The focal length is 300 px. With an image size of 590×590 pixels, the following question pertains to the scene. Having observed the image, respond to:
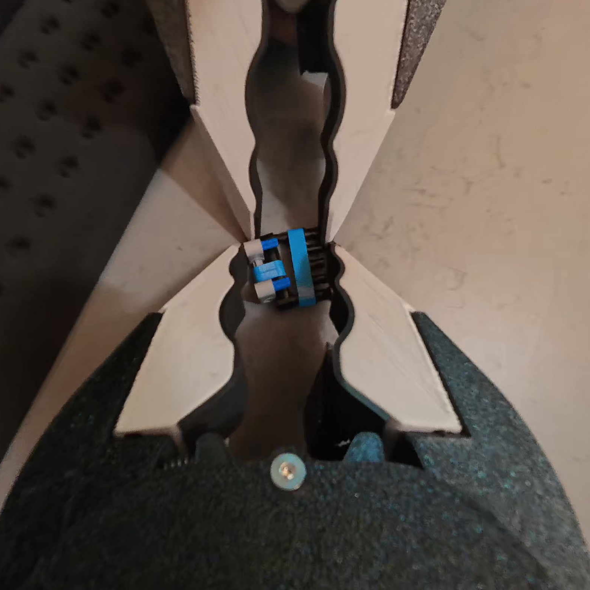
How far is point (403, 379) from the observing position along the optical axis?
0.073 metres

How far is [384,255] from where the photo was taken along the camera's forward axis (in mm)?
155

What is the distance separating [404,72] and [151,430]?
132 millimetres

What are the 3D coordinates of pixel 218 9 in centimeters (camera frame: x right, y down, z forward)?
(-2.4, -9.0, 8.9)

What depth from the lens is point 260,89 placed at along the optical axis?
0.165 meters

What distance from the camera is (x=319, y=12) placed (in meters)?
0.109

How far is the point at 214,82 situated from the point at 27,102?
0.110 metres

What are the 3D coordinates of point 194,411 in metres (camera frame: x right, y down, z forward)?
(-0.022, 0.025, 0.066)

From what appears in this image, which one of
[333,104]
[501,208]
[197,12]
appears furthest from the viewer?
[501,208]

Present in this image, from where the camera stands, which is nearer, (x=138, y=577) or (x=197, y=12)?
(x=138, y=577)

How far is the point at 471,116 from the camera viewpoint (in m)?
0.166

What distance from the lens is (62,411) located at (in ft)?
0.217

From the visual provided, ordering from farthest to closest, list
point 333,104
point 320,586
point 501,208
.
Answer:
1. point 501,208
2. point 333,104
3. point 320,586

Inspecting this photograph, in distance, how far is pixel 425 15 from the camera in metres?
0.094

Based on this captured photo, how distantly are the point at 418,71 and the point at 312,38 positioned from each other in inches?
3.46

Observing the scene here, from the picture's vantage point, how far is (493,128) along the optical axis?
165 mm

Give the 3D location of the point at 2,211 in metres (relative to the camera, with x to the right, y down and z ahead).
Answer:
(-0.132, -0.039, 0.132)

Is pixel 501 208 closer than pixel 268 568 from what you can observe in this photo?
No

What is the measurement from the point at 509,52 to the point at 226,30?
178 millimetres

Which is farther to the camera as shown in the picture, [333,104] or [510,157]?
[510,157]

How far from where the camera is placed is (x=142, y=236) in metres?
0.152

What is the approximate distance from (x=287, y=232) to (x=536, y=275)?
0.422ft

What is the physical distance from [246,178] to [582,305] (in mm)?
174
